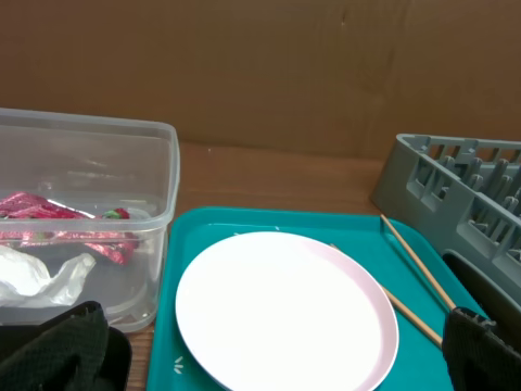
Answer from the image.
Question: Compute the distance along the gripper's forward axis from the finger tips to the small pinkish-white plate @ <287, 318>. I need it in centimeters. Tell me briefly.
Answer: 15.4cm.

Question: Work out how far left or right the small pinkish-white plate @ <287, 318> is from the claw. I need it in centimeters. Answer in a sentence.
Answer: It's 0.9cm to the right.

